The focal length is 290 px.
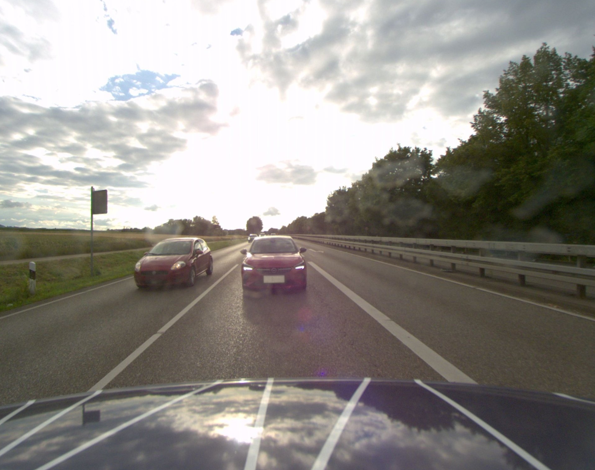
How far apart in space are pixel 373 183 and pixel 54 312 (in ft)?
142

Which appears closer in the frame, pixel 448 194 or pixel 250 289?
pixel 250 289

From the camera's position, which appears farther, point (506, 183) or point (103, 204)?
point (506, 183)

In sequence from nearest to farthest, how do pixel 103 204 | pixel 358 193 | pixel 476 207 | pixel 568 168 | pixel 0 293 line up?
1. pixel 0 293
2. pixel 103 204
3. pixel 568 168
4. pixel 476 207
5. pixel 358 193

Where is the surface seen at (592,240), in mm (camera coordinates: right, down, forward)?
(17086, 337, 18445)

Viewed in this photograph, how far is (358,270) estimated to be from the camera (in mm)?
12279

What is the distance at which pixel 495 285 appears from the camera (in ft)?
27.4

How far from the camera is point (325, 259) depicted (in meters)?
17.1

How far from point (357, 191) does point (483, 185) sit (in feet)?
99.1

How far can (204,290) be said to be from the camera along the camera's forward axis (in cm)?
836

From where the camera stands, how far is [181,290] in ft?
27.7

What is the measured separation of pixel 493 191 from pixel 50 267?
2876 centimetres

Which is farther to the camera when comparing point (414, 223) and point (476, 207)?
point (414, 223)

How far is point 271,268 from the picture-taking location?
696cm

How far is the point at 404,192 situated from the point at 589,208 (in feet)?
76.9

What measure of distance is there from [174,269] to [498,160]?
23.8m

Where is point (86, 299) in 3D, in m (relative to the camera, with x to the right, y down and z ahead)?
(-5.83, 1.78, 7.37)

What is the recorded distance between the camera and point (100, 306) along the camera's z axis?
21.8 feet

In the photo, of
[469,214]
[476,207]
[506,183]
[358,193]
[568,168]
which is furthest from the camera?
[358,193]

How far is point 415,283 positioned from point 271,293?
4543 millimetres

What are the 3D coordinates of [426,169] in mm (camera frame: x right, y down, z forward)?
(16644, -8578, 39273)

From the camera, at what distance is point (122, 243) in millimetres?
25922

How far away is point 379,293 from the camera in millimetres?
7729
